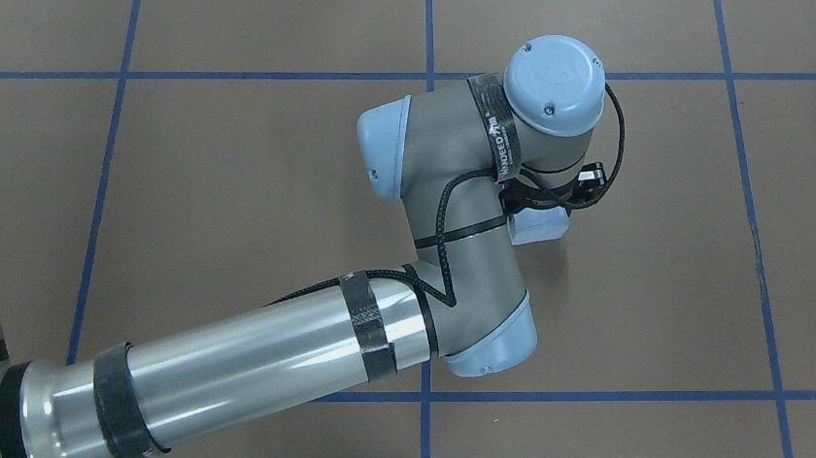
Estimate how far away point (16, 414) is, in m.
0.42
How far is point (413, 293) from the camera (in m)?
0.50
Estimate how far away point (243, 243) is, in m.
0.82
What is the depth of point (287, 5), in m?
0.94
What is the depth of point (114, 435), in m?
0.44
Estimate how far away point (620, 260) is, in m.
0.82
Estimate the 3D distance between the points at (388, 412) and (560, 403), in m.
0.19
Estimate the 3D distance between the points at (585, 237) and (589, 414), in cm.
20.2
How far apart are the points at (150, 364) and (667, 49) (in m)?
0.74
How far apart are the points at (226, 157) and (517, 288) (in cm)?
48.2
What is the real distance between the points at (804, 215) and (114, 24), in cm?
93.2
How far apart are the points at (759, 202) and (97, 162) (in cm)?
82.8
